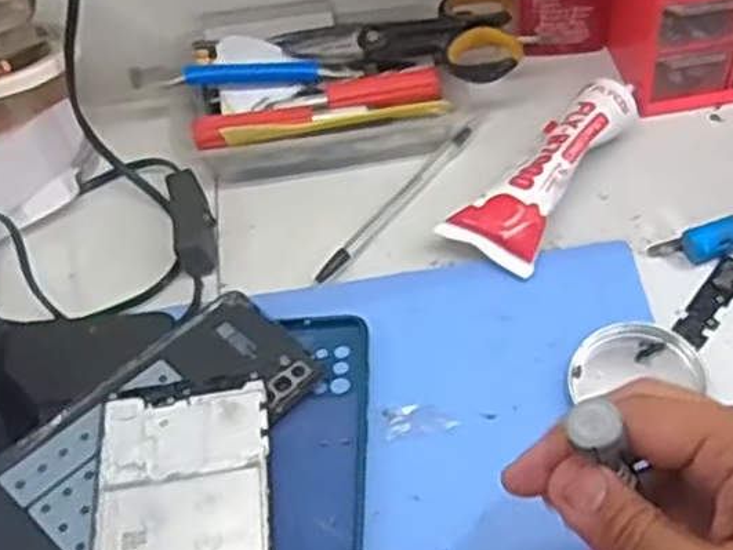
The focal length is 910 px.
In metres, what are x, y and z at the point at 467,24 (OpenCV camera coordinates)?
(0.061, -0.151, 0.541)

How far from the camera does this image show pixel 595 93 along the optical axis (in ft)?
1.68

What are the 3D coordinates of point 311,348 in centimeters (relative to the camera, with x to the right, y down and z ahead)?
(-2.4, 3.5, 45.8)

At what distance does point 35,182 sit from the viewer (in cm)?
54.8

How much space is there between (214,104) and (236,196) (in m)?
0.06

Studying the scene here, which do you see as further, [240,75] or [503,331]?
[240,75]

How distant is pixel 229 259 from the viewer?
1.718ft

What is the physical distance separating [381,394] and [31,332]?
6.59 inches

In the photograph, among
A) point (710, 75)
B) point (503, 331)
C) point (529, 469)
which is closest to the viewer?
point (529, 469)

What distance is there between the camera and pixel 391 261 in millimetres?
498

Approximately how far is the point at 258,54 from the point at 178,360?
0.684 ft

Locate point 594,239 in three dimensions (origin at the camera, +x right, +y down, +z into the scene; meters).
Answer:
(0.127, -0.020, 0.494)

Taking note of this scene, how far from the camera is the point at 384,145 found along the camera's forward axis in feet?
1.79

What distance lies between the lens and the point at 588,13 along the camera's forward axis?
564 millimetres

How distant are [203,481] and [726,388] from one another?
0.24 m

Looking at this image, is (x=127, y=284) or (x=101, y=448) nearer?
(x=101, y=448)

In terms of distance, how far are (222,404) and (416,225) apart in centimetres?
14.3

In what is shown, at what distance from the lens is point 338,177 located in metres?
0.56

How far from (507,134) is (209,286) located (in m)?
0.19

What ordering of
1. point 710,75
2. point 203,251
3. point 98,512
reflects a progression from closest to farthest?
1. point 98,512
2. point 203,251
3. point 710,75

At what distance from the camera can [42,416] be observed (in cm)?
44.1

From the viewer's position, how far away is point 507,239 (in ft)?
1.54
